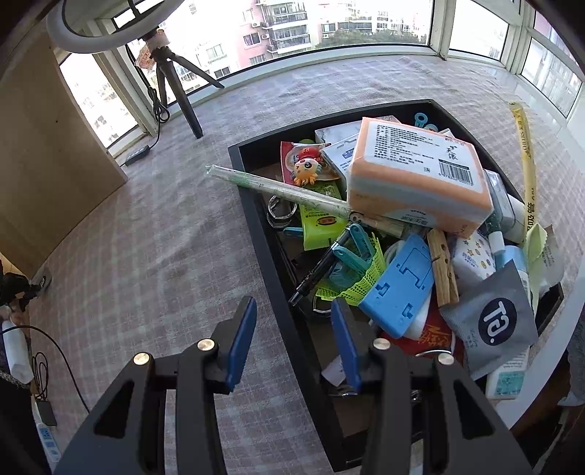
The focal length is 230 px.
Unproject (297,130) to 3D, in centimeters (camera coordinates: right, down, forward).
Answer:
(0.4, -13.5, 24.7)

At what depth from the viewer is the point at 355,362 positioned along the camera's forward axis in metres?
0.070

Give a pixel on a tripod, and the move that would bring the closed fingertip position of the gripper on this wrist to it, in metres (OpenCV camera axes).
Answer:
(174, 77), offset (-0.194, -0.307, 0.123)

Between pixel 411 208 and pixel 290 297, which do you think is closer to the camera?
pixel 411 208

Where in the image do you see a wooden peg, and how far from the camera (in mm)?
[442, 270], 129 mm

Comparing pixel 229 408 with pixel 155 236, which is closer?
pixel 229 408

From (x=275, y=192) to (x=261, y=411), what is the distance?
20.9cm

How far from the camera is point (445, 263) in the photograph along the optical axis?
13.0 centimetres

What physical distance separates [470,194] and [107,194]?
1.753 feet

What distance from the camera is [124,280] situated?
0.248m

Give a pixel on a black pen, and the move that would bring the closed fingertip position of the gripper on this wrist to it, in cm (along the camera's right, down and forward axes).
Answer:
(318, 266), offset (1.8, -1.9, 4.3)

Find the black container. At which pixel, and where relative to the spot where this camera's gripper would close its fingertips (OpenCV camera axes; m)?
[256, 226], offset (-0.033, -0.051, 0.064)

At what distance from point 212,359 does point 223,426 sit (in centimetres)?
17.8

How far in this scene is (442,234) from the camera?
0.143m

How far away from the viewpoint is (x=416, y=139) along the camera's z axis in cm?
14.4

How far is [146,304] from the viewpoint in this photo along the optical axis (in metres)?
0.229

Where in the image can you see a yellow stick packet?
[527, 157]

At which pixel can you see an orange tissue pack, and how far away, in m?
(416,179), 0.124 m

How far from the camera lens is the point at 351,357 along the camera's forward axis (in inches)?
2.92

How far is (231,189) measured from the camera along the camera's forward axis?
0.276m

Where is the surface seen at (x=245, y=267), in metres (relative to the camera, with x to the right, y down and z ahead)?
(-0.051, 0.025, 0.231)

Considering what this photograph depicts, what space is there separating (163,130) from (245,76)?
0.216m
